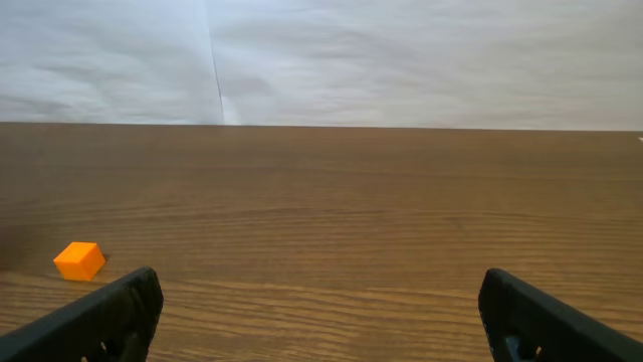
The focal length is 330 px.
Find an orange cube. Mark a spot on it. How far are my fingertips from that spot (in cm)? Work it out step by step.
Where the fingertips would meet: pixel (320, 285), depth ≈ 9.9 cm
Orange cube: pixel (78, 261), depth ≈ 31.2 cm
Ahead = object depth - fingertip depth = 31.2 - 9.9 = 21.3 cm
Right of the fingertips ≈ -23.1 cm
Down from the fingertips ≈ 4.3 cm
Straight-line distance = √(ahead² + right² + down²) = √(21.3² + (-23.1)² + 4.3²) = 31.7 cm
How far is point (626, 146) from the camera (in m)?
0.557
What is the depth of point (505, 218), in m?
0.399
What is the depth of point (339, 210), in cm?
41.6
